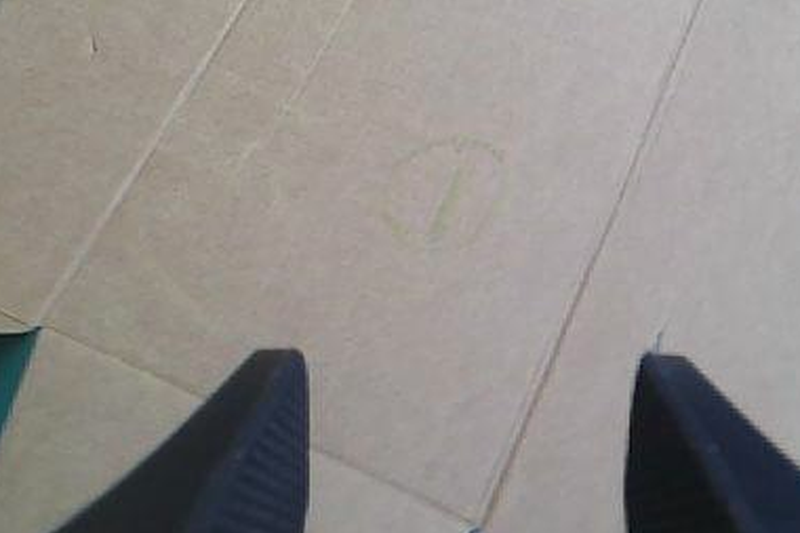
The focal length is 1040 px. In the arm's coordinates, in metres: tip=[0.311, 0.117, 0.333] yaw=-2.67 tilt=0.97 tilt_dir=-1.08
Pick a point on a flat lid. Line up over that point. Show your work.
Flat lid: pixel (417, 116)
Spot straight below the gripper: below the image
Offset right in the image ≈ -0.022 m
Offset up in the image ≈ 0.220 m
Image right, in the arm's axes = (cos(yaw), sin(yaw)) = (cos(-2.67), sin(-2.67)) = (-0.891, -0.454)
Image up, in the arm's axes = (-sin(yaw), cos(yaw)) = (0.454, -0.891)
Move = offset right × image right + offset up × image up = -0.022 × (-0.891, -0.454) + 0.220 × (0.454, -0.891) = (0.119, -0.186) m
Target = tip + move = (0.311, 0.117) + (0.119, -0.186) = (0.430, -0.069) m
Length of the move = √(0.119² + (-0.186)²) = 0.221 m
Lined up to begin with (within 0.02 m)? 0.221 ≥ 0.02, so no
